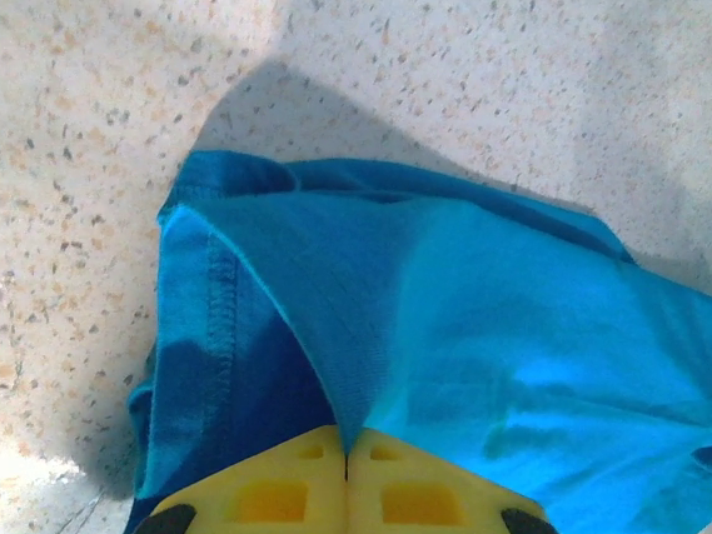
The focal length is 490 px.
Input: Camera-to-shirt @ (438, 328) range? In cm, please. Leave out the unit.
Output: 21.6
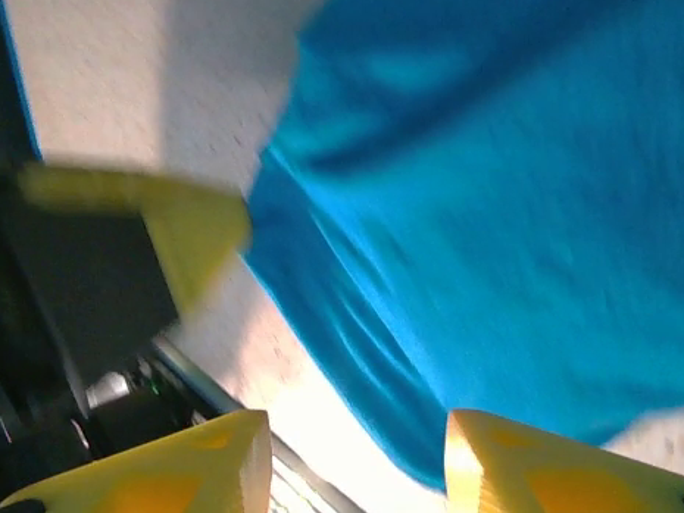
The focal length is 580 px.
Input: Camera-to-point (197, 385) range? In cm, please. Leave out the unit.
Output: 45.5
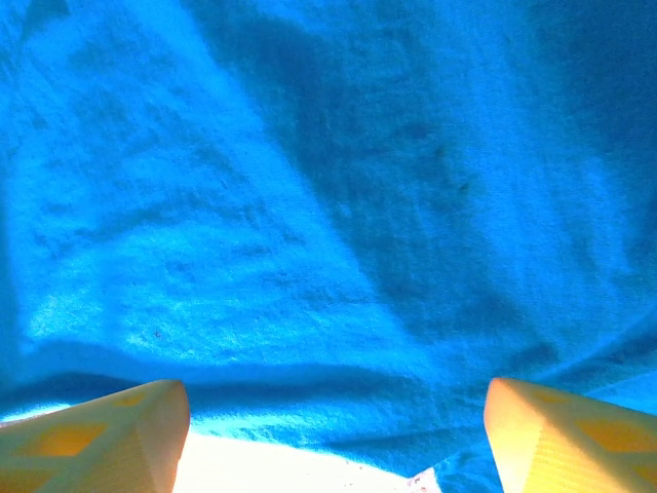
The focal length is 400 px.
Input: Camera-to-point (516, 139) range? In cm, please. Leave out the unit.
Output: 11.8
